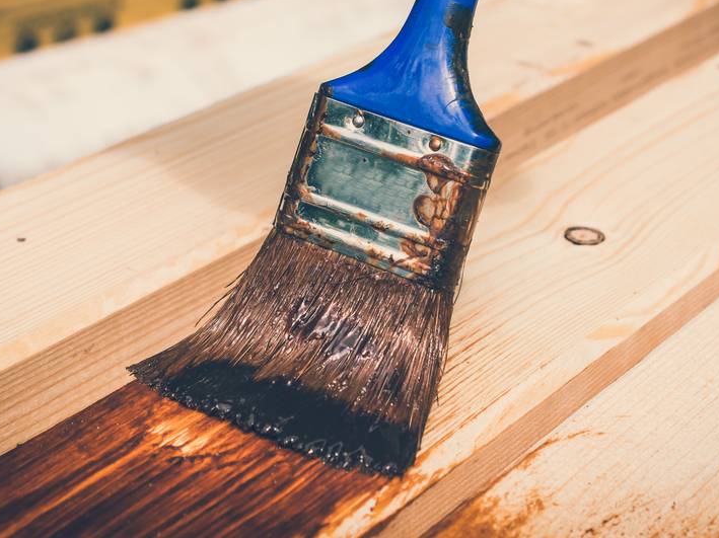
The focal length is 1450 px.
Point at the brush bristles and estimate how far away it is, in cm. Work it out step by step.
Location: (315, 358)
Endpoints: (133, 367), (443, 364)
Size in pixels = √((443 - 133)² + (367 - 364)²) = 310 px
Actual size ≈ 9.5 cm
Depth = focal length × actual size / size in pixels = 1450 × 9.5 / 310 = 44.4 cm
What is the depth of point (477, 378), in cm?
44.6
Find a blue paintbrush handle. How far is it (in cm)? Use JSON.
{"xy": [433, 46], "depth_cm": 45.7}
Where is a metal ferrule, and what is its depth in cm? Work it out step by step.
Location: (385, 193)
Endpoints: (296, 158), (473, 227)
Size in pixels = √((473 - 296)² + (227 - 158)²) = 190 px
Actual size ≈ 5.9 cm
Depth = focal length × actual size / size in pixels = 1450 × 5.9 / 190 = 45.0 cm
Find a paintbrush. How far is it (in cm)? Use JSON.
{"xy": [361, 246], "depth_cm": 45.2}
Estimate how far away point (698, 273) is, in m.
0.48
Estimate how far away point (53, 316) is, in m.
0.45
